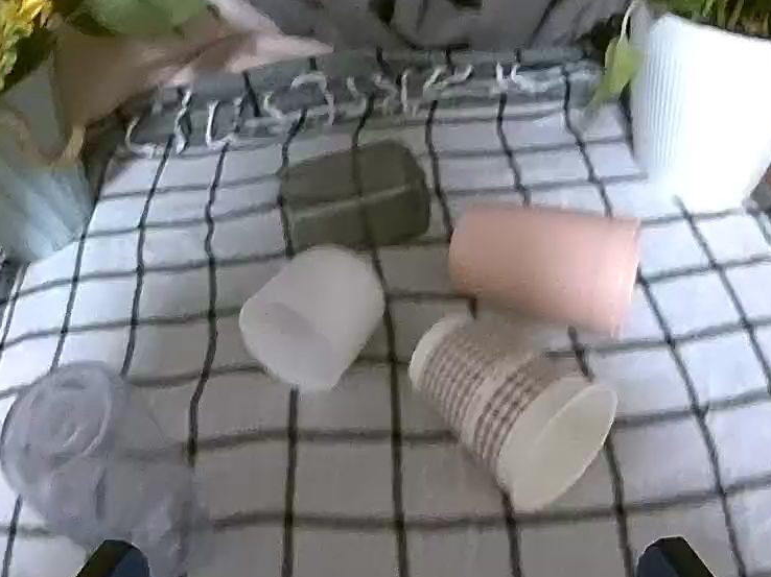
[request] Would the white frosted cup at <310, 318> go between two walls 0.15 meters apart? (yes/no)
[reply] Yes
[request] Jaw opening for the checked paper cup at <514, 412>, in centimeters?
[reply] I'd estimate 5.9 centimeters.
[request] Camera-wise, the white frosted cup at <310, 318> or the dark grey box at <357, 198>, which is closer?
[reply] The white frosted cup is nearer the lens.
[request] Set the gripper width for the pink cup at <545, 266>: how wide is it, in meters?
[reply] About 0.065 meters.
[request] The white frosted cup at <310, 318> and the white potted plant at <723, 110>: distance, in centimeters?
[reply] My estimate is 30.3 centimeters.
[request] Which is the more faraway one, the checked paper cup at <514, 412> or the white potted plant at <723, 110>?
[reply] The white potted plant, by depth.
